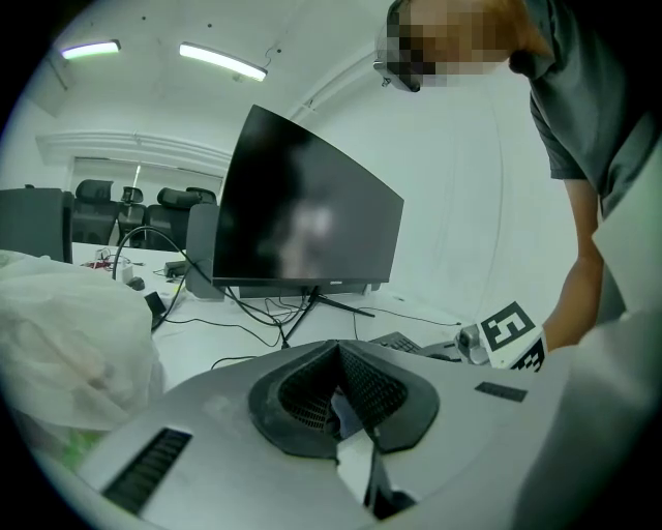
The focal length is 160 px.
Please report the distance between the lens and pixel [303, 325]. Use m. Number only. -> 0.382
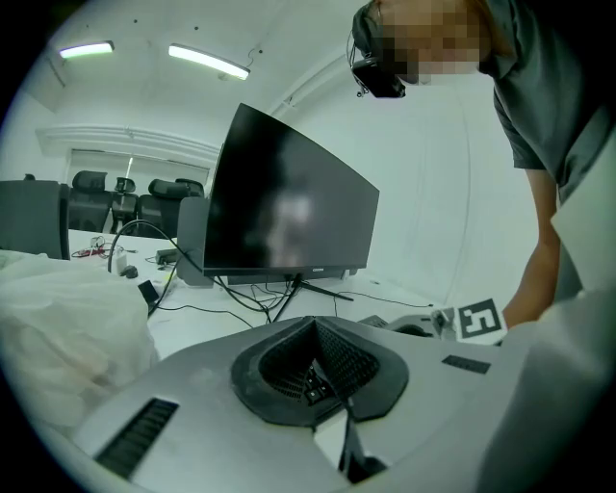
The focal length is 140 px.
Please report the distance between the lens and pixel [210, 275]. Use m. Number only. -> 0.257
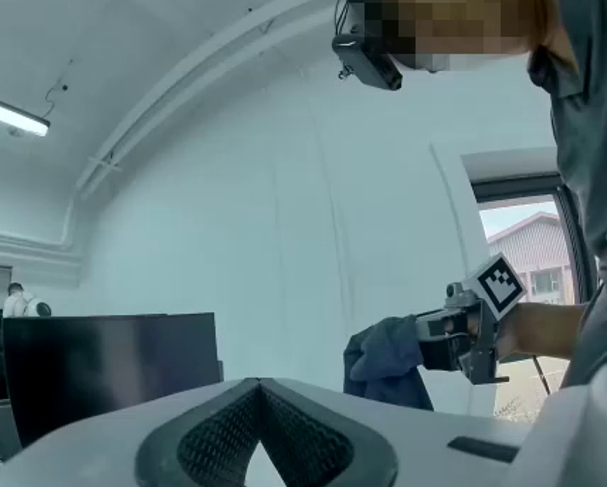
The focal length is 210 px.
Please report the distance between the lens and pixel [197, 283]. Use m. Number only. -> 1.261
